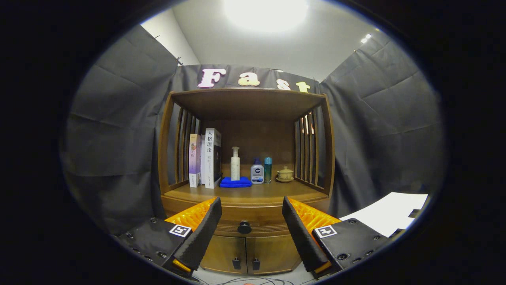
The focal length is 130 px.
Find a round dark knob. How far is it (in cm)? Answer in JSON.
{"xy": [243, 228], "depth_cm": 26.9}
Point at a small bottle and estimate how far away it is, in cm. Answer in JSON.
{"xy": [267, 161], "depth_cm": 59.0}
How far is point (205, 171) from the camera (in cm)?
47.1
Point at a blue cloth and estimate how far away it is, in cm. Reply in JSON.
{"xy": [227, 183], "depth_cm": 50.4}
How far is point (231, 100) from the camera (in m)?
0.438
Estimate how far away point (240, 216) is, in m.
0.314
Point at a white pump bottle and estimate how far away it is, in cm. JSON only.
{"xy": [234, 159], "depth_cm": 57.9}
